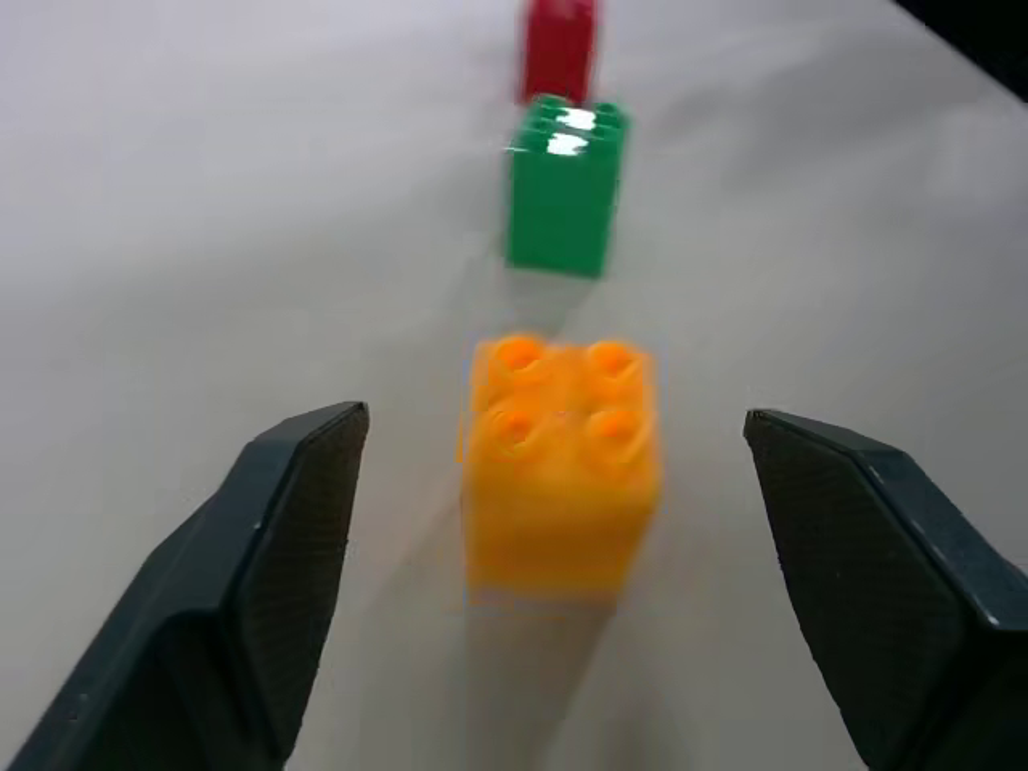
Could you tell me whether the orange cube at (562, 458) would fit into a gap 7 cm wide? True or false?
True

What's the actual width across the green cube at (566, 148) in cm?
2.9

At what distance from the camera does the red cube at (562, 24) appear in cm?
23.5

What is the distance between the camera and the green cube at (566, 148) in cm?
17.1

